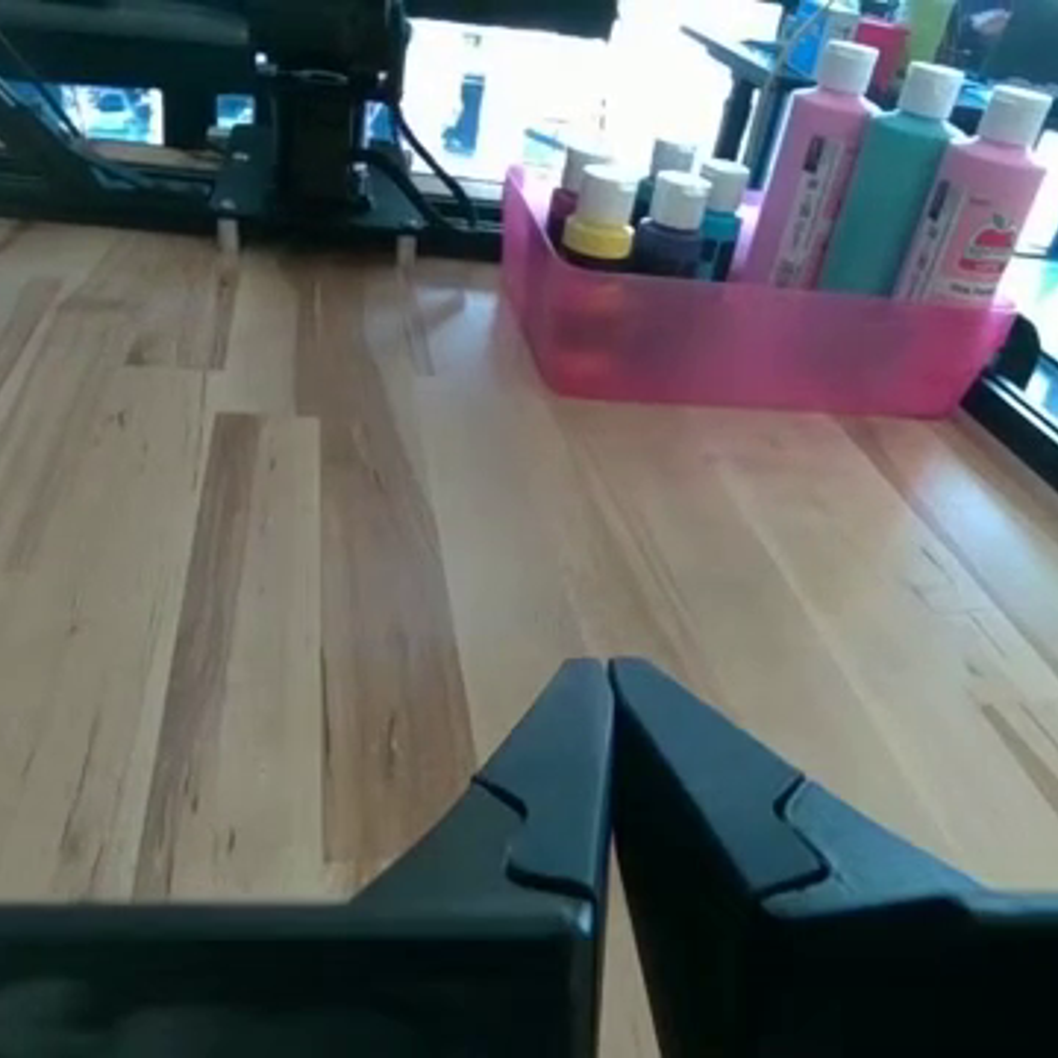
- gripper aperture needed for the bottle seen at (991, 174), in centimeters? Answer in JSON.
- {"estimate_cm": 4.7}
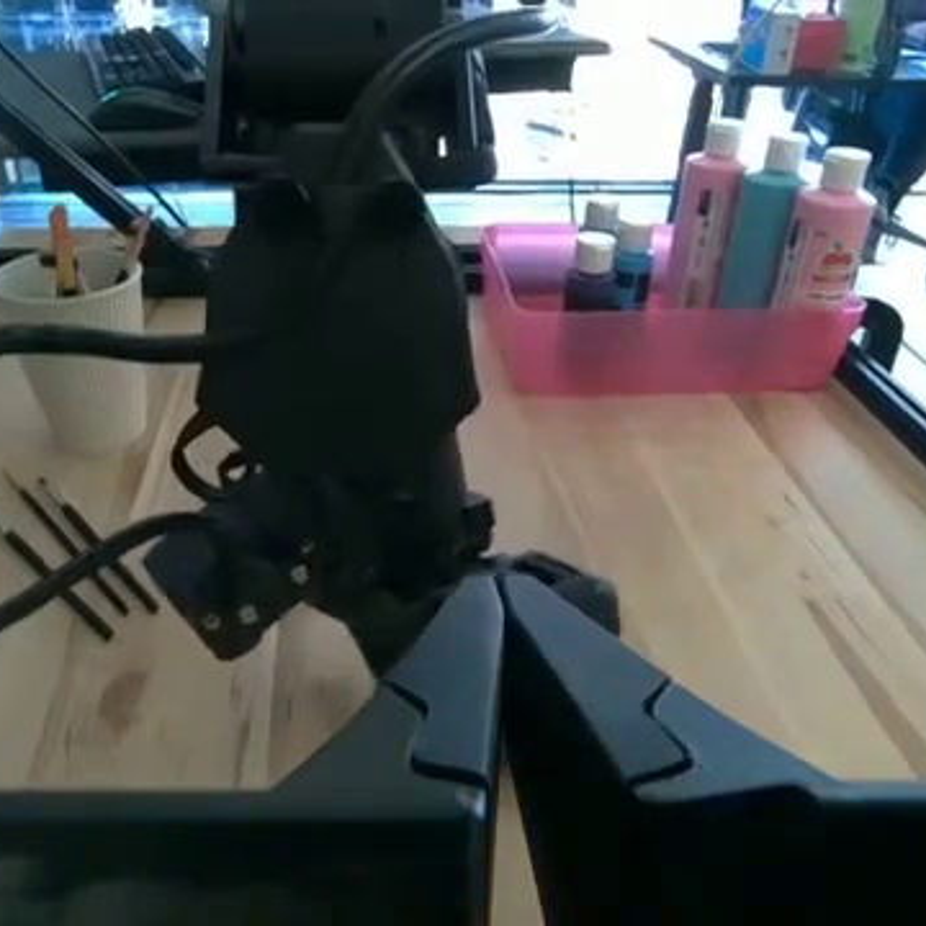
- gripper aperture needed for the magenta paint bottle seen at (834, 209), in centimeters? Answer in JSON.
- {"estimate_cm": 4.7}
